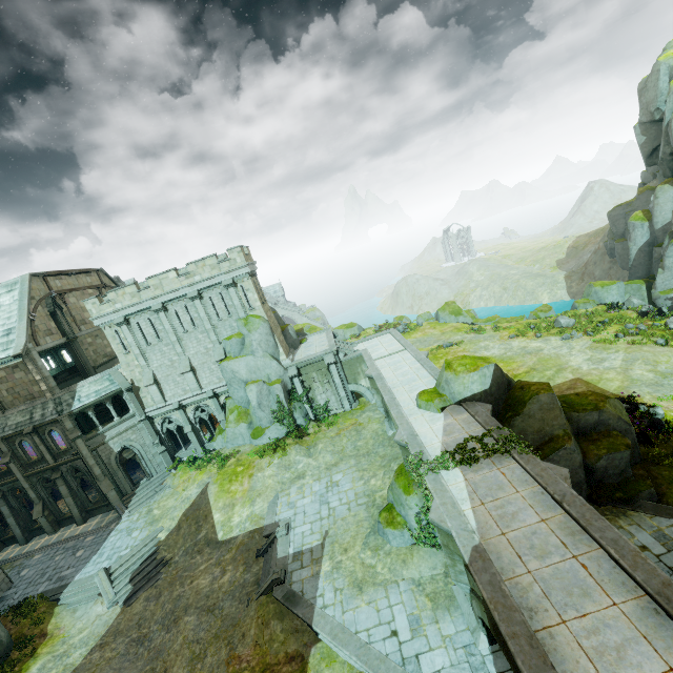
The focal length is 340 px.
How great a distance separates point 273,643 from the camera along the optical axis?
15219 mm

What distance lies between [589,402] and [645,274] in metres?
29.6

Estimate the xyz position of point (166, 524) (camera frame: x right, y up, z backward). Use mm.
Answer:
(-12286, -13579, -24344)

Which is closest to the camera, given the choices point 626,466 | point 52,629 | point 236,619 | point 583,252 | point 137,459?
point 626,466

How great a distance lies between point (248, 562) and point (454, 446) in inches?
568

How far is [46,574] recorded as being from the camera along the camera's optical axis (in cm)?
2373

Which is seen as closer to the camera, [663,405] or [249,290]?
[663,405]

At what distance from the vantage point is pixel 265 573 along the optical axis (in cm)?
1841

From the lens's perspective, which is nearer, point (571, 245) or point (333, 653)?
point (333, 653)

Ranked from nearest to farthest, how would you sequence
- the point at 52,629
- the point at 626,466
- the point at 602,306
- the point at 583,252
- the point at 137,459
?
1. the point at 626,466
2. the point at 52,629
3. the point at 137,459
4. the point at 602,306
5. the point at 583,252

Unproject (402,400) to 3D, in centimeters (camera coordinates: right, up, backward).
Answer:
(399, -387, -2045)

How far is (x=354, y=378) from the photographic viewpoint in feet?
103

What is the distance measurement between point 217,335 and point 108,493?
50.5 feet

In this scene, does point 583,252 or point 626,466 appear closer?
point 626,466

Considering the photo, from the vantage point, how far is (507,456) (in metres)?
13.2

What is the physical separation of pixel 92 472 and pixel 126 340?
36.1 feet

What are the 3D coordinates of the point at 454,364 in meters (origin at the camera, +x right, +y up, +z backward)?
(6.46, -1.52, -18.38)

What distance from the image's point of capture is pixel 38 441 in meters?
26.6

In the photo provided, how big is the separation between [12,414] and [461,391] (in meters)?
33.9

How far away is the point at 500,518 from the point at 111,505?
98.7 ft

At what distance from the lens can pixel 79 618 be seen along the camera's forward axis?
20.0m

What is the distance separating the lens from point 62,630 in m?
19.5

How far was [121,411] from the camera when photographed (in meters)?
32.9
